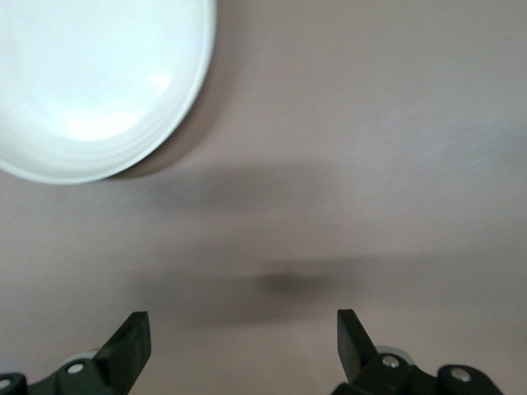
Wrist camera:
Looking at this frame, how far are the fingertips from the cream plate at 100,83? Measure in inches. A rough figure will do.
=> ~7 inches
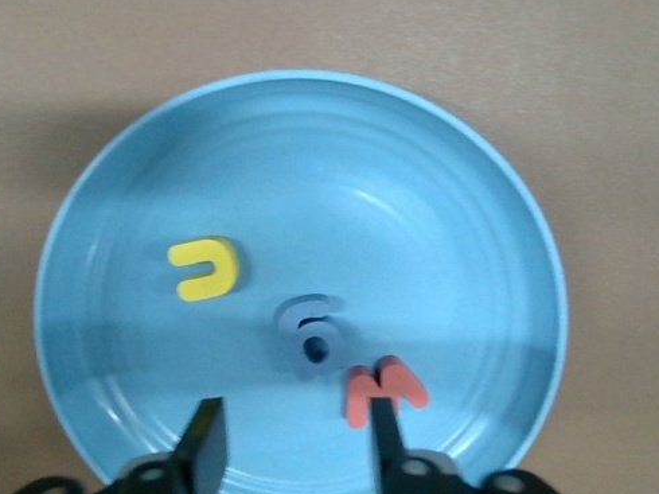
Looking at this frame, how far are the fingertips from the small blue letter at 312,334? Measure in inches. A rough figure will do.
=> ~2 inches
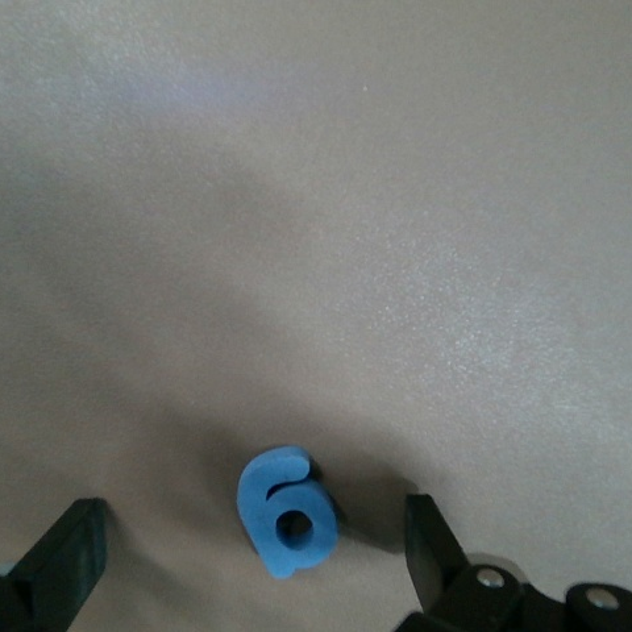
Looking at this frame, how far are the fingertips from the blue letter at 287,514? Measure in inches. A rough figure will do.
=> ~1 inch
